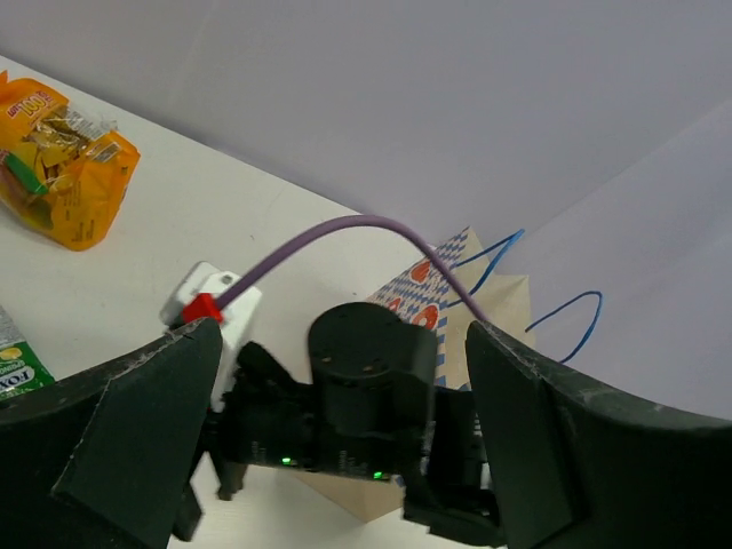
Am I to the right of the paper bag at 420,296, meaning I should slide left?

No

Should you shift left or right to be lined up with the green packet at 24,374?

left

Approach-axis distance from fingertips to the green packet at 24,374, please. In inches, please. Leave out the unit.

4.6

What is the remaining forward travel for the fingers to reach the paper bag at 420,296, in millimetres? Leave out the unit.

235

